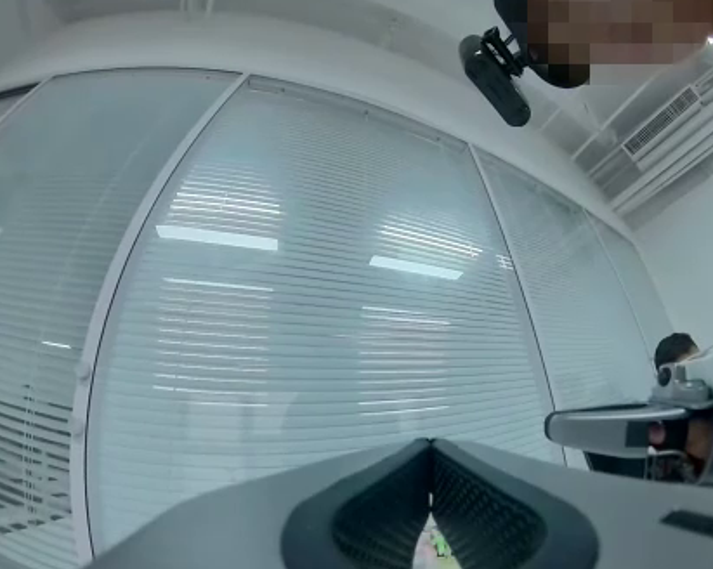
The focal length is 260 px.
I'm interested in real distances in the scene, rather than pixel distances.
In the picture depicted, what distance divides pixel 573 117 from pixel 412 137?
2109mm

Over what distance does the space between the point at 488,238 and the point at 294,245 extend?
66.3 cm

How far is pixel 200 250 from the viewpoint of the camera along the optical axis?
572 mm

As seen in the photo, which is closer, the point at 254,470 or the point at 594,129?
the point at 254,470

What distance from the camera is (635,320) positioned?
97.7 centimetres

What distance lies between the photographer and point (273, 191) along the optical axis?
0.708 metres

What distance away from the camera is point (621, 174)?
1859mm

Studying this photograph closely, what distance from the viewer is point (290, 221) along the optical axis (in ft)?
2.214

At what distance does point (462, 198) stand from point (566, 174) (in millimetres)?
1625

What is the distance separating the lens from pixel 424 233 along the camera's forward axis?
78.1 cm

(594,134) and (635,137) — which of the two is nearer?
(635,137)

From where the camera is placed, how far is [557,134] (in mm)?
1933

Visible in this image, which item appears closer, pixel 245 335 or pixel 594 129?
pixel 245 335

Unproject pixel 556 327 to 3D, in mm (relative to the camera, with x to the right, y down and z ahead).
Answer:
(692, 144, 735)

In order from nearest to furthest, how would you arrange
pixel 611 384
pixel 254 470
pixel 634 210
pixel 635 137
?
pixel 254 470
pixel 611 384
pixel 635 137
pixel 634 210

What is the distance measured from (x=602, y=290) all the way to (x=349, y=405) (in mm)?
1398

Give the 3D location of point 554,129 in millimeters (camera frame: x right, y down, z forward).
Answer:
(1818, -1607, 1902)

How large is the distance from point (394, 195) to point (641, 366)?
1.476 meters

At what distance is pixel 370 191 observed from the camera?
2.654 feet

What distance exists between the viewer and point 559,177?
5.074ft

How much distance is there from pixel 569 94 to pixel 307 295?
110.36 inches

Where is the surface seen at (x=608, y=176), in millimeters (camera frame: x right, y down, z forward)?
(2687, -1326, 1967)

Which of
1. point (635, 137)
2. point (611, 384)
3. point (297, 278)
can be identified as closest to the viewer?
point (297, 278)
